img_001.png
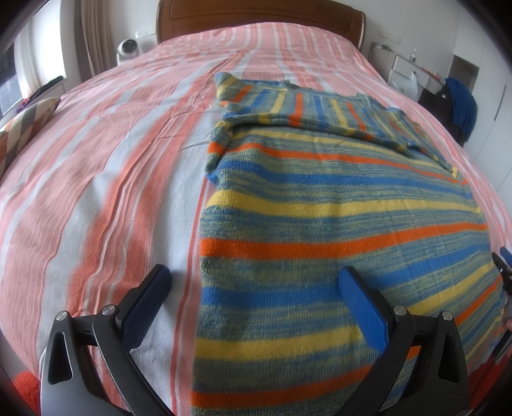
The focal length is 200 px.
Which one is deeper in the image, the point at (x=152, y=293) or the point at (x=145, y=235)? The point at (x=145, y=235).
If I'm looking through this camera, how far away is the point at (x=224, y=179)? ~4.0 inches.
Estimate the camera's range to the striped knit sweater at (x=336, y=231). ~3.8 inches.
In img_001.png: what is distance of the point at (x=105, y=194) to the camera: ~4.2 inches.
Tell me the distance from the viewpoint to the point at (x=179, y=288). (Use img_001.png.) ~3.1 inches.
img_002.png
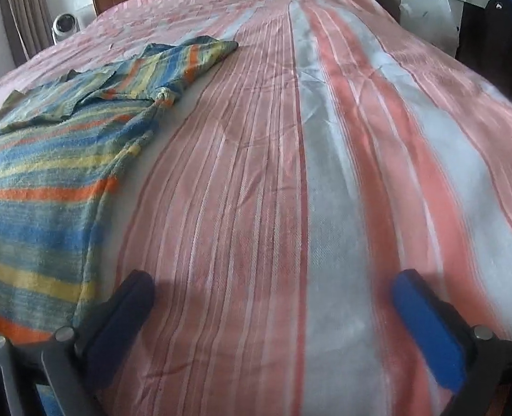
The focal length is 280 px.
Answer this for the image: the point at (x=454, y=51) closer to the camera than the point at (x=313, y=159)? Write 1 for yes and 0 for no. 0
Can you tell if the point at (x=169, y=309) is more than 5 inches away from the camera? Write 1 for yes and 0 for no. 0
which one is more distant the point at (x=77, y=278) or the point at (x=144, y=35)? The point at (x=144, y=35).
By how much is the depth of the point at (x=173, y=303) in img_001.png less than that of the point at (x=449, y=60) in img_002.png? 5.8 inches.
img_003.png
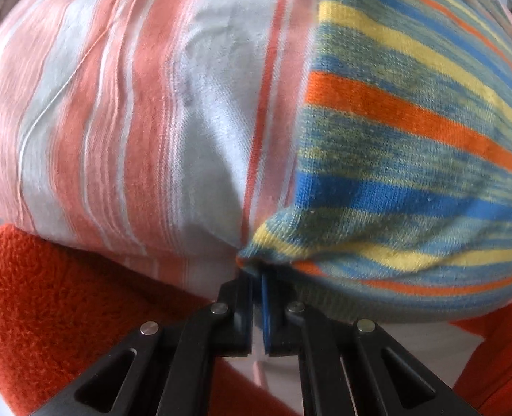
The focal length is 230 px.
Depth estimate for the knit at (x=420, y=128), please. ~2.0 inches.
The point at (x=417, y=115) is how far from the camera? ~2.0 inches.
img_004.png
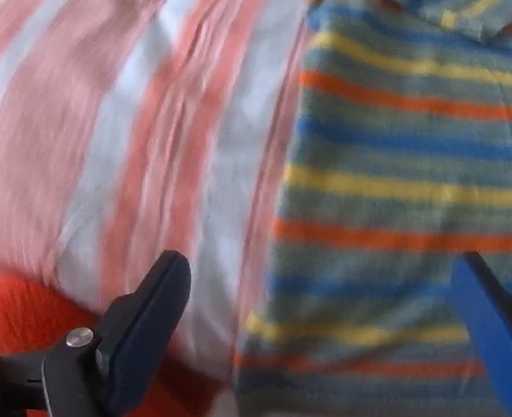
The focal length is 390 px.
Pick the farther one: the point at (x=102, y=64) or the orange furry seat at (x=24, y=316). The point at (x=102, y=64).
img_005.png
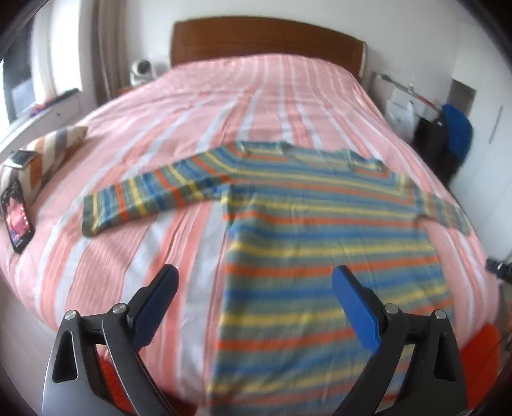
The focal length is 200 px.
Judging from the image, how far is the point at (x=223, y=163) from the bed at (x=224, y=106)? ~13.4 inches.
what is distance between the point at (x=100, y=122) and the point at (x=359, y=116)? ~38.2 inches.
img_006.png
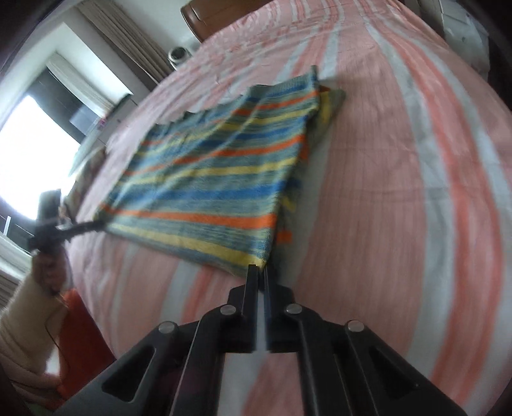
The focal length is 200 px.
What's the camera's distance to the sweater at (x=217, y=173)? ~6.8 inches.
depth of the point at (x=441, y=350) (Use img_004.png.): ~6.4 inches.
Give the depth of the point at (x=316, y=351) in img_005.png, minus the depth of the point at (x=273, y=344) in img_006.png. 3.0 inches.
